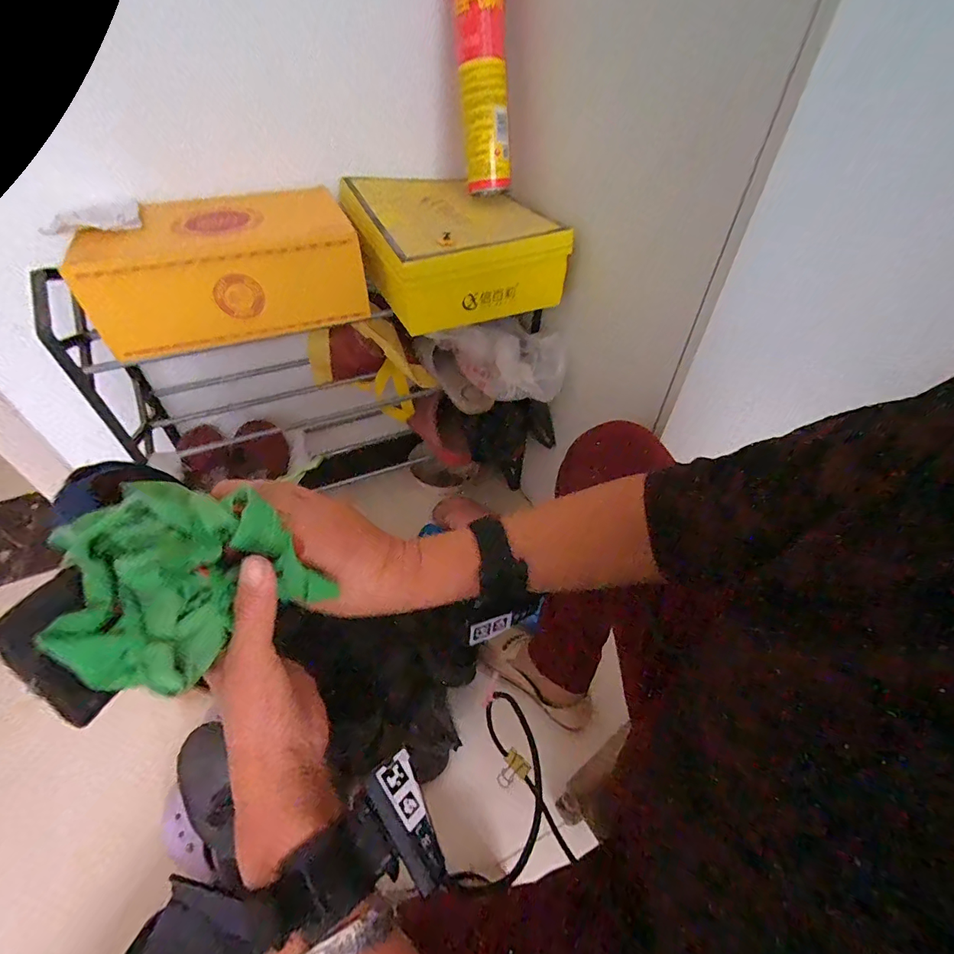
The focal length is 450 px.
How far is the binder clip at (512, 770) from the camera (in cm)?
43.7
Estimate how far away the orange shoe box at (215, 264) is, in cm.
60.2
